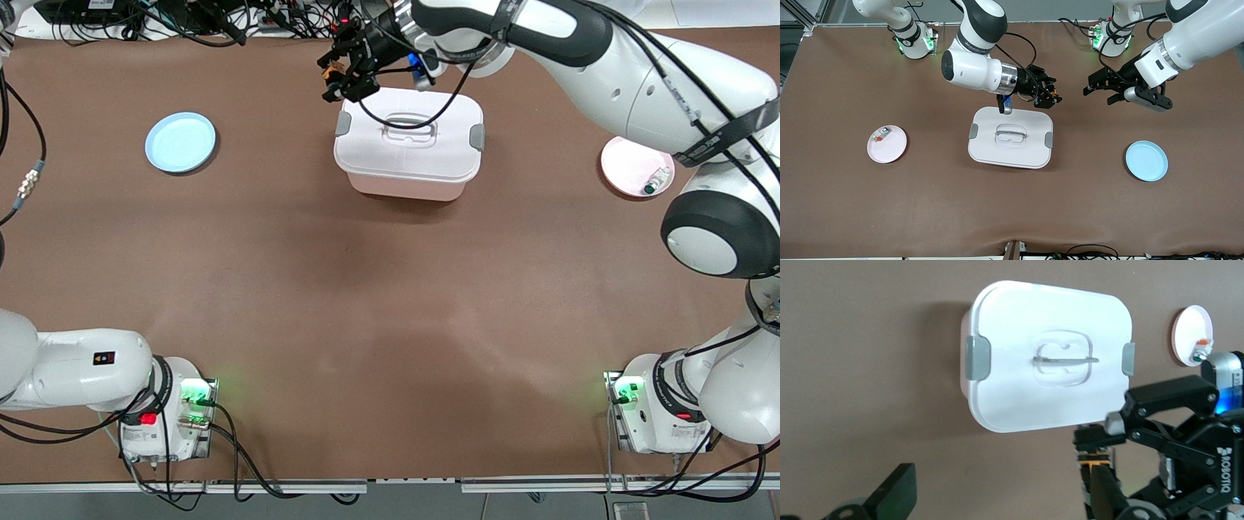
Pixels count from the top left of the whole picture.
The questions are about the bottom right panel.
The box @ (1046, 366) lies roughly 0.343 m from the fingertips.
